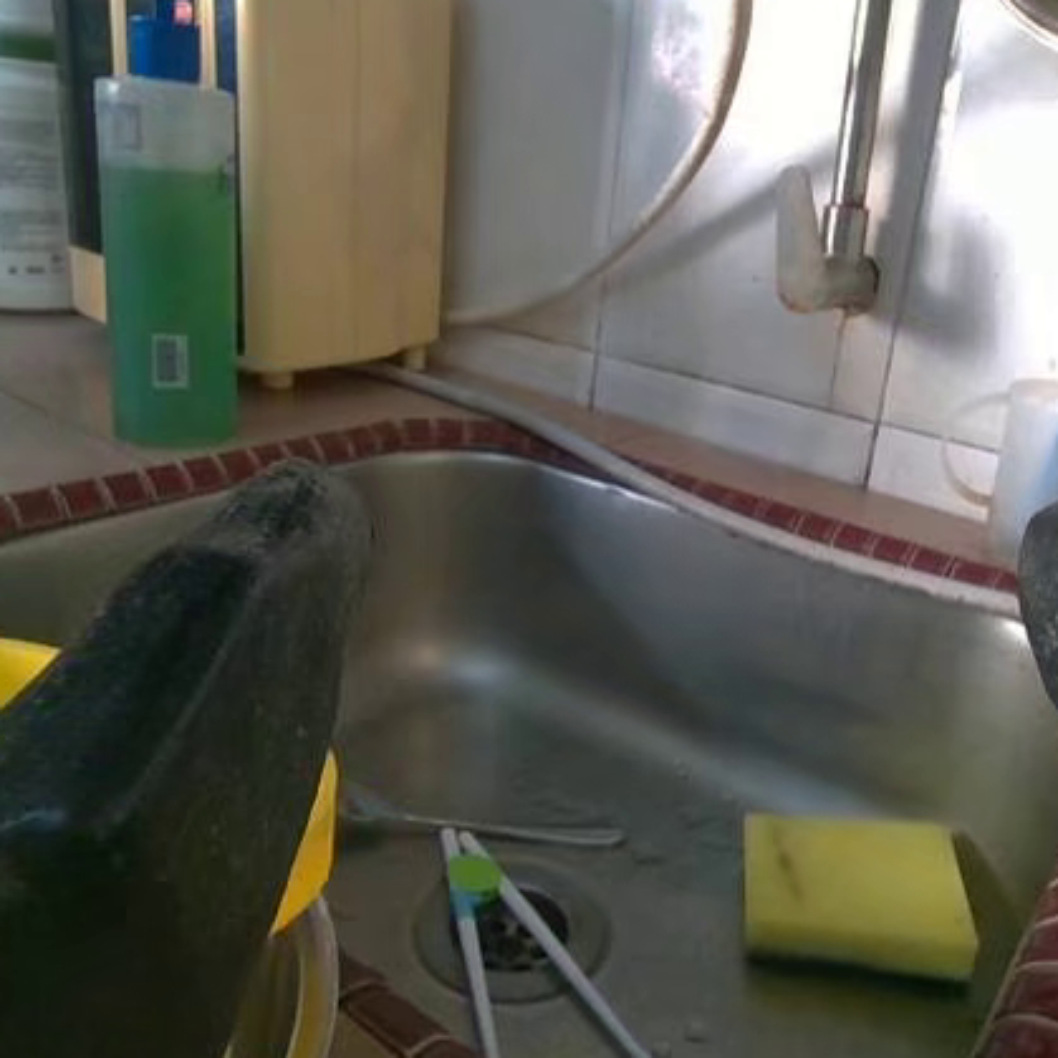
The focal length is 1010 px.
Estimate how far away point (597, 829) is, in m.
0.51
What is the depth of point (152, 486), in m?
0.47
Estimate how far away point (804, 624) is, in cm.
49.8
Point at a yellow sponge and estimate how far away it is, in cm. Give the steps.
Location: (854, 892)
Opposite edges: (747, 890), (966, 902)
Span in pixels = sqrt((966 - 747)^2 + (902 - 890)^2) = 219 px
Real span: about 9.4 cm
Depth = focal length * real span / span in pixels = 1010 * 9.4 / 219 = 43.4 cm
